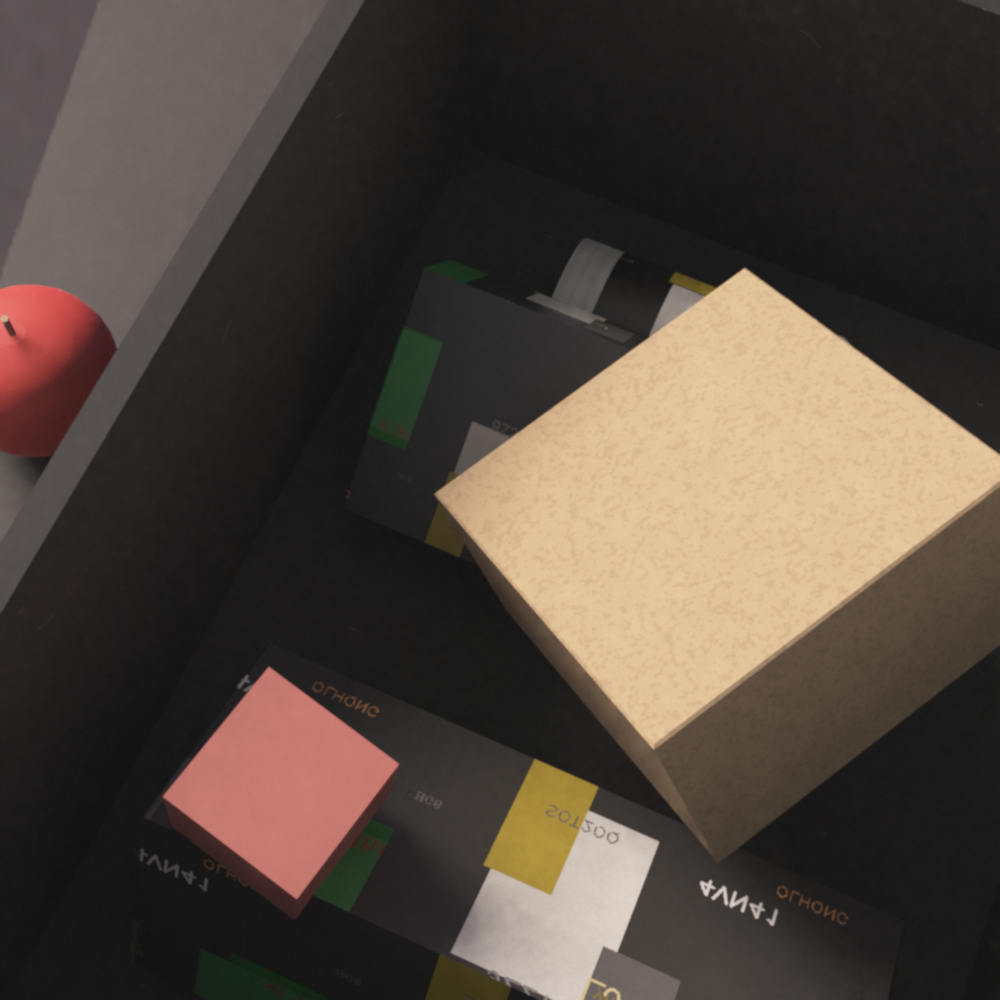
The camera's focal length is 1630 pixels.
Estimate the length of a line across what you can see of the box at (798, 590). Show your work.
Physical span ≈ 13.1 cm
Edge pixels: (619, 359), (899, 721)
Span in pixels = √((899 - 619)² + (721 - 359)²) = 458 px
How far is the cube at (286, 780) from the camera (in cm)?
44.7
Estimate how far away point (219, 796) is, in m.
0.408
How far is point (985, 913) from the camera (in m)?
0.538
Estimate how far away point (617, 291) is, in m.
0.564
